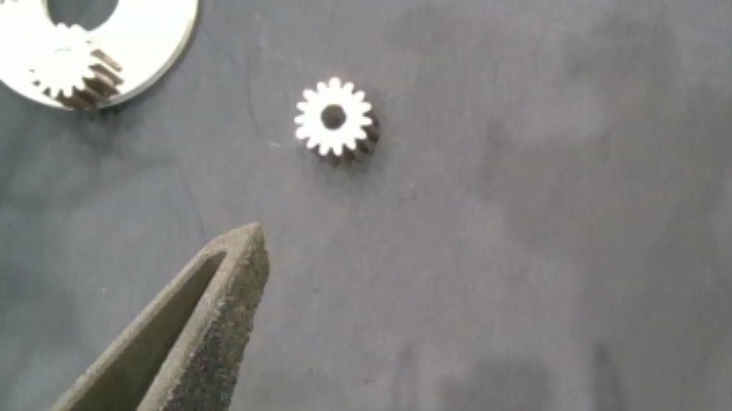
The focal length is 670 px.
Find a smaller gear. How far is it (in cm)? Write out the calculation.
Pixel: (336, 121)
Edge pixels: (316, 89), (356, 158)
Size in pixels = √((356 - 316)² + (158 - 89)²) = 80 px
Actual size ≈ 4.3 cm
Distance = focal length · actual size / size in pixels = 670 · 4.3 / 80 = 36.0 cm
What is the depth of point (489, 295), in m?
0.372
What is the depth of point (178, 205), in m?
0.386
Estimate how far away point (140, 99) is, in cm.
39.3
